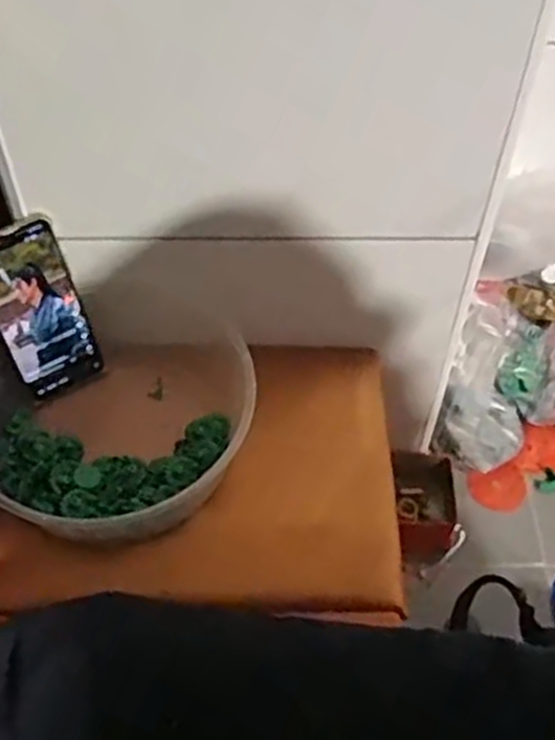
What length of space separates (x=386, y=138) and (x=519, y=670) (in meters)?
0.40

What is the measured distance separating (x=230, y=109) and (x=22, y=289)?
22.7 cm

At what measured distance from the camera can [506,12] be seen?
1.808ft

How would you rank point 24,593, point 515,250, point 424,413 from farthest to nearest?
point 515,250
point 424,413
point 24,593

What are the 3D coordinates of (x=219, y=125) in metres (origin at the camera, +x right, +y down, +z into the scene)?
(-0.047, -0.198, 0.655)

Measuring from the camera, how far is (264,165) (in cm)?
67.1

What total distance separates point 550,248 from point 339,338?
328mm

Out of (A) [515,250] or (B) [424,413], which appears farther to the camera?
(A) [515,250]

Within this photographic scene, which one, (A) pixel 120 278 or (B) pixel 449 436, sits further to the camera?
(B) pixel 449 436

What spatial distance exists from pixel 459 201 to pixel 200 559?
358 mm

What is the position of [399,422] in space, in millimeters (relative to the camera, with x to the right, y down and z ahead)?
(147, 63, 984)

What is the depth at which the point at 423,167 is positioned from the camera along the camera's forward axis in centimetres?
65.5

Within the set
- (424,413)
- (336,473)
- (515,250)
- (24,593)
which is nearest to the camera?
(24,593)

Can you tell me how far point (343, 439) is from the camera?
728 mm

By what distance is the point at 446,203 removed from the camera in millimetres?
669

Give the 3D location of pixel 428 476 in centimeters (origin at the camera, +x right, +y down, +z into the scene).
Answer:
(18.2, 12.8, 98.0)

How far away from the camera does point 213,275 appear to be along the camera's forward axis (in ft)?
2.39

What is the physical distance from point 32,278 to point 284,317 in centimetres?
23.2

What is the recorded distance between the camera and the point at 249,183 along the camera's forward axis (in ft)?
2.23

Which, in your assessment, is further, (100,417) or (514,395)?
(514,395)

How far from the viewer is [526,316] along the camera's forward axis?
3.436ft

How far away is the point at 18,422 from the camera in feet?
2.30

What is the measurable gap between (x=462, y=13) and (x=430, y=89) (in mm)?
63
